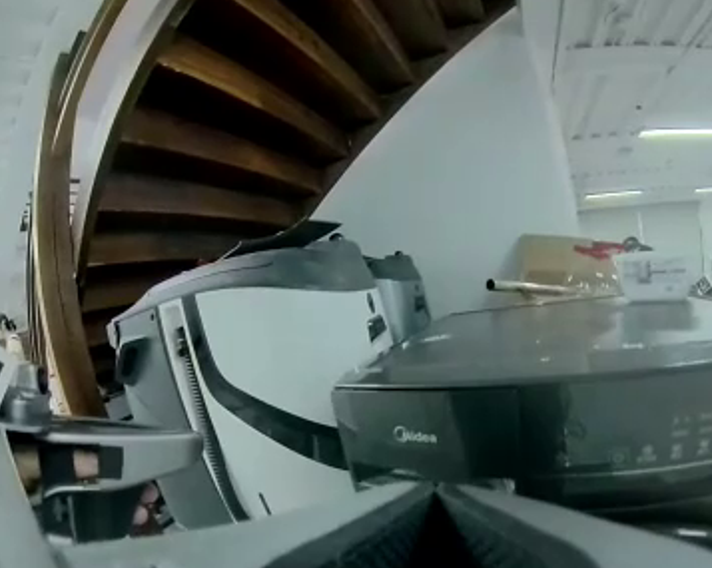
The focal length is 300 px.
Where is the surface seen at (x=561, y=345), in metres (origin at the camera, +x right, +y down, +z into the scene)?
(0.222, 0.063, 0.273)

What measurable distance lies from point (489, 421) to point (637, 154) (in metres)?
4.784

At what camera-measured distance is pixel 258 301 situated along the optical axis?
0.558 m

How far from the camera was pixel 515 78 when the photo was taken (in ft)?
4.750

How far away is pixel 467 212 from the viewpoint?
1.562m

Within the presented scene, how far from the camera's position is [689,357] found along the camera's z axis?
0.466 feet

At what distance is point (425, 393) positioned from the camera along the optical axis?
0.258m

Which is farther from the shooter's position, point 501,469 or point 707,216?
point 707,216

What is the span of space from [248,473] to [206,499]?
0.171 m

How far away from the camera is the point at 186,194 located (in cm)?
133.6

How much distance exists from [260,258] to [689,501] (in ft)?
2.372

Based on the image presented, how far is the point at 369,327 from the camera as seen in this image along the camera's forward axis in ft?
2.266

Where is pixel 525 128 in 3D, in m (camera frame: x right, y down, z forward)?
(0.879, -0.918, 1.454)

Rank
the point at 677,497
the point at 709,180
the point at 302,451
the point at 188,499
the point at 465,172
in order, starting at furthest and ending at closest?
the point at 709,180
the point at 465,172
the point at 188,499
the point at 302,451
the point at 677,497

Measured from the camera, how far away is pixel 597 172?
11.532 ft

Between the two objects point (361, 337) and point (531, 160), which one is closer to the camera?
point (361, 337)

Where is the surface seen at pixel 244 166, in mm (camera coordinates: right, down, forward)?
(-504, -521, 1365)

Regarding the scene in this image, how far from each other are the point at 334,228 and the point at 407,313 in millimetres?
604

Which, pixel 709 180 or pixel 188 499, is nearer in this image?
pixel 188 499

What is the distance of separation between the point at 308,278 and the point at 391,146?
4.435ft

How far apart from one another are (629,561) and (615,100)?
3.734 metres

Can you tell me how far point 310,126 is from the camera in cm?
144.6

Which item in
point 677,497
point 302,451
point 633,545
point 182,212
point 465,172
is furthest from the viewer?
point 465,172
